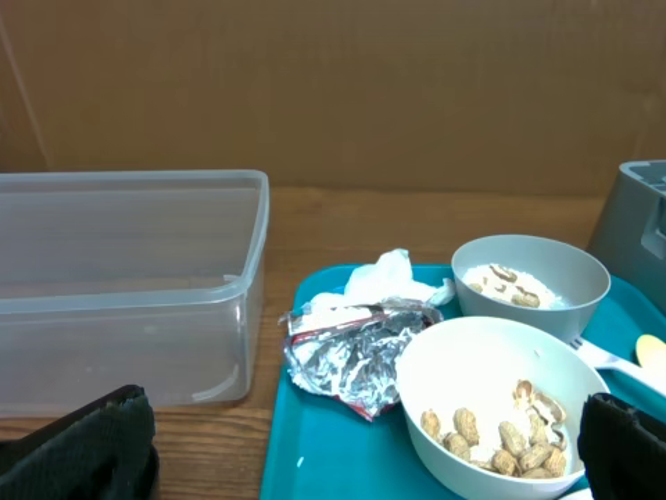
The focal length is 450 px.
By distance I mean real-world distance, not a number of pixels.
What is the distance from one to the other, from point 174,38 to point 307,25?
6.29 inches

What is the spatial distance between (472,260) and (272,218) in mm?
249

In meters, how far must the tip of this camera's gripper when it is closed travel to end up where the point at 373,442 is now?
0.196

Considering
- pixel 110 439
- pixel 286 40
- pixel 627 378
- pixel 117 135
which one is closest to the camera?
pixel 110 439

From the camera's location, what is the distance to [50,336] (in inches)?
10.01

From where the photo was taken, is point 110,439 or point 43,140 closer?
point 110,439

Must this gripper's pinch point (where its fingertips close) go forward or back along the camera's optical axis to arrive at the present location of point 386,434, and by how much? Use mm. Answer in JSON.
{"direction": "forward", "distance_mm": 182}

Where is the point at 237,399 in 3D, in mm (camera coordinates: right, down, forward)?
(-63, 100, 307)

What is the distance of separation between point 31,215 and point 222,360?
0.244 metres

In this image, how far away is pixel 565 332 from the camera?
30.7cm

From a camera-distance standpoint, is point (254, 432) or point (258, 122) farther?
point (258, 122)

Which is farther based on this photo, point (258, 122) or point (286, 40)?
point (258, 122)

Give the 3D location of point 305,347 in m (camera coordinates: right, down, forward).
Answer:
(-0.018, 0.065, 0.304)

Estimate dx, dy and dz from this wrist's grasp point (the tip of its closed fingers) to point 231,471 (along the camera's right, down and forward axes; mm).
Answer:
(-65, 93, 168)

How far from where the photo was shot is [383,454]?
26.4 cm

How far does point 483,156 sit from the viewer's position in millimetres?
584

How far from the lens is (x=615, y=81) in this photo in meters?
0.521

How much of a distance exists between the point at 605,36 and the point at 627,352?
37.9cm

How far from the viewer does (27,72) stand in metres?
0.587

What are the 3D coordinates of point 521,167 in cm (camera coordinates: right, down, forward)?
(25.2, -11.1, 58.7)

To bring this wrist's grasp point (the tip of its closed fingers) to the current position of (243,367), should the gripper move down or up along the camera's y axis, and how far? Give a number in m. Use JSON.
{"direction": "down", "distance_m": 0.040}

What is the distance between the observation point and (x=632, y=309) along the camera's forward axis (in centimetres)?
36.9

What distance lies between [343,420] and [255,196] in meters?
0.200

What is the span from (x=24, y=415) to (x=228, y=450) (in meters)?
0.133

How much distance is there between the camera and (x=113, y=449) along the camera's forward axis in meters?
0.085

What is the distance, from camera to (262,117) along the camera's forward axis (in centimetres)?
58.6

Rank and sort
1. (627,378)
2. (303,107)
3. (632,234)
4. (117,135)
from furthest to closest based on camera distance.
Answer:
(117,135) > (303,107) > (632,234) > (627,378)
